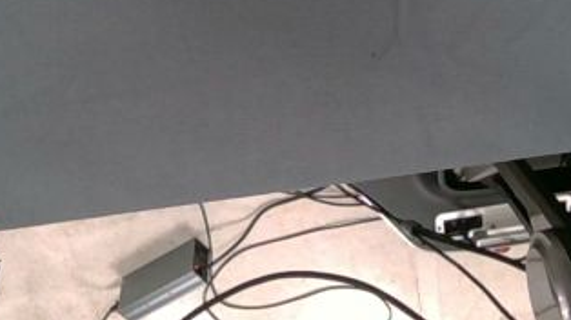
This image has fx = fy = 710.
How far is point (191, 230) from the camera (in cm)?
153.3
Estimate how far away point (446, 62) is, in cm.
29.2
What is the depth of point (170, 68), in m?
0.29
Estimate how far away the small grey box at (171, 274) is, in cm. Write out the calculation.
Actual size: about 22.1 cm
Edges: (119, 304), (208, 255)
Size in pixels = sqrt((208 - 119)^2 + (304 - 255)^2) = 102 px
Distance from the camera = focal length * actual size / size in pixels = 710 * 22.1 / 102 = 153.8 cm
